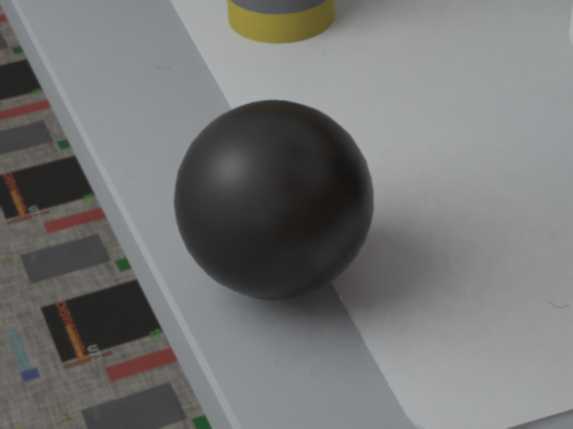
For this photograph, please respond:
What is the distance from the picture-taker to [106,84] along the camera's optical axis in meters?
0.544

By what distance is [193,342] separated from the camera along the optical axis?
41.5 cm

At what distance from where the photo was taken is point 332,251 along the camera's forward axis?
0.394 m

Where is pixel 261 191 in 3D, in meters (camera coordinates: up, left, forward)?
(0.007, 0.008, 0.383)

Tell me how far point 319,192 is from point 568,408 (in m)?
0.101

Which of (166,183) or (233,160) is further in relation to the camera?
(166,183)

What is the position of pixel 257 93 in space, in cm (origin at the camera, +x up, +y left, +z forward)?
(5.2, 1.2, 53.0)

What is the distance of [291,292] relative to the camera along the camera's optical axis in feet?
1.322

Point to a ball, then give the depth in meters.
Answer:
[274,199], 0.382 meters

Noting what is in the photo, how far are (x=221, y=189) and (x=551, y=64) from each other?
0.212 meters

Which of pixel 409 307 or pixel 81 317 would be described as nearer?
pixel 409 307

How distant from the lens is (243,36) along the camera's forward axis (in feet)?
1.865

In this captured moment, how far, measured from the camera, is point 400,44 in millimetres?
558

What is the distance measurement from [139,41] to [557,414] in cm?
28.2

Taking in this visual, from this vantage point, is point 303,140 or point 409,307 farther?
point 409,307

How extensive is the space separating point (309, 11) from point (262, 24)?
0.071ft

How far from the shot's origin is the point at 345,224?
39.3 cm

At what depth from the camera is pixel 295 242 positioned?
38.6cm
